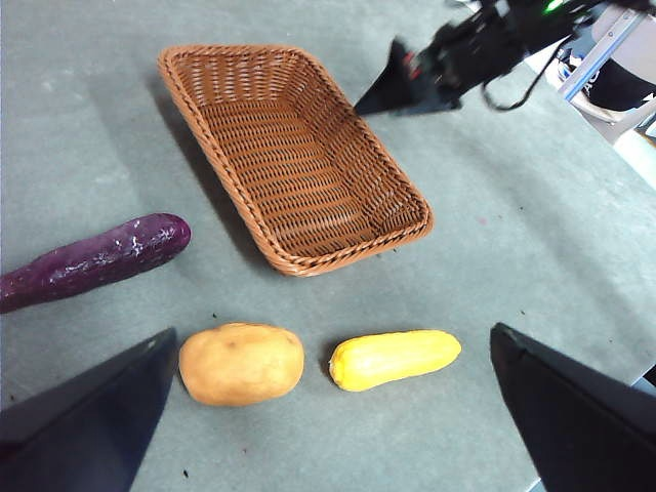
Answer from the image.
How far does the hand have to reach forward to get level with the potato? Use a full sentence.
The approach depth from the fingertips to the potato is about 16.1 cm.
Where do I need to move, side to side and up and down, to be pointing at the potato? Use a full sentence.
The in-plane displacement between the gripper axis and the potato amounts to 6.5 cm to the left and 11.8 cm down.
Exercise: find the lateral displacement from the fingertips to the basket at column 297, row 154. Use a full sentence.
Taken left-right from the claw, the basket is located 4.5 cm to the left.
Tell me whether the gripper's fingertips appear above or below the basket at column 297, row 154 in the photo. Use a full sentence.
In the photo, the gripper's fingertips are below the basket at column 297, row 154.
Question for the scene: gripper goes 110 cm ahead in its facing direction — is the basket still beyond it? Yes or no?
No.
